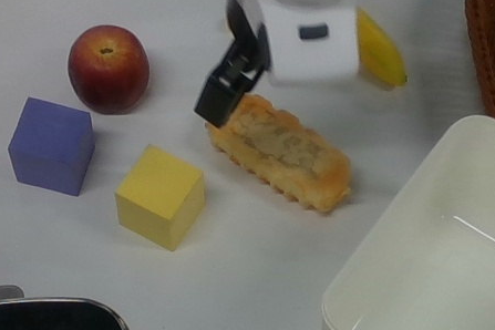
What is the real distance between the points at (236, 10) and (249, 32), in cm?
1.9
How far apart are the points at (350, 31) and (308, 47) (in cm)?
3.3
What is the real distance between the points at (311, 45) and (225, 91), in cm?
11.1
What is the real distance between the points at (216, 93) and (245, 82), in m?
0.042
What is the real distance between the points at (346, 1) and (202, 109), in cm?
17.4
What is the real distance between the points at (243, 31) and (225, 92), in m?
0.050
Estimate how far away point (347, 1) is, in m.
0.685
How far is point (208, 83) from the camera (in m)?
0.776
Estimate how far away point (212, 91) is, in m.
0.786
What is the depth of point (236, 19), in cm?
74.6
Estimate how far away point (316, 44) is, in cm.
68.1
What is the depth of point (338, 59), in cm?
68.5
